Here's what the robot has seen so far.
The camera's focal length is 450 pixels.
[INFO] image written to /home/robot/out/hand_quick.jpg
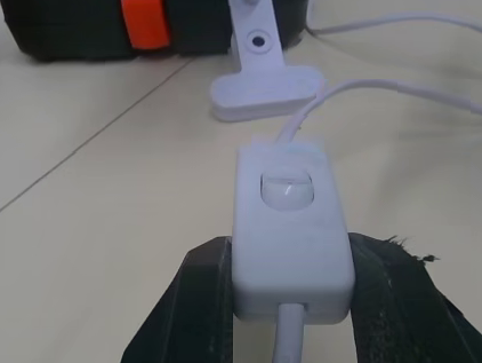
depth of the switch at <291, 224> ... 9.4cm
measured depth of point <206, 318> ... 7.1cm
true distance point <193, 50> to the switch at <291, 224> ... 28.7cm
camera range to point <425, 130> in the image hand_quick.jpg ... 25.2cm
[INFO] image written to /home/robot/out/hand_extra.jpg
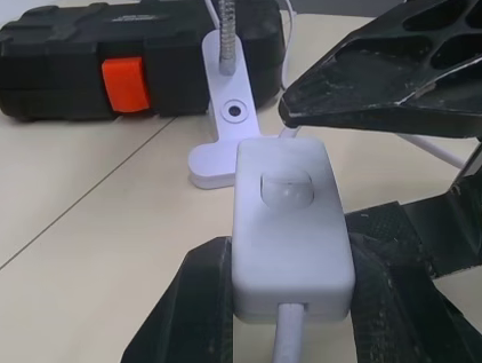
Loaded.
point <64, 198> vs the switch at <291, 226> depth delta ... 19.9cm
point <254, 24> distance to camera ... 35.1cm
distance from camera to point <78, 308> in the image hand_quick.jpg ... 17.9cm
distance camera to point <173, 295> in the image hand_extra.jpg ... 7.3cm
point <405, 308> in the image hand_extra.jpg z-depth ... 6.5cm
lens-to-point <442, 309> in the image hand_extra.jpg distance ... 6.5cm
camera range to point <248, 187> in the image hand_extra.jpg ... 9.9cm
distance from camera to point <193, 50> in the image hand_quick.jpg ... 35.5cm
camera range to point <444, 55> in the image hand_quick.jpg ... 32.1cm
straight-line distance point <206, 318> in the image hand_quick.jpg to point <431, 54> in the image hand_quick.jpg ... 31.2cm
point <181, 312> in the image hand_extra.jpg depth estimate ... 7.0cm
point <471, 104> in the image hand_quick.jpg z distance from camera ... 27.0cm
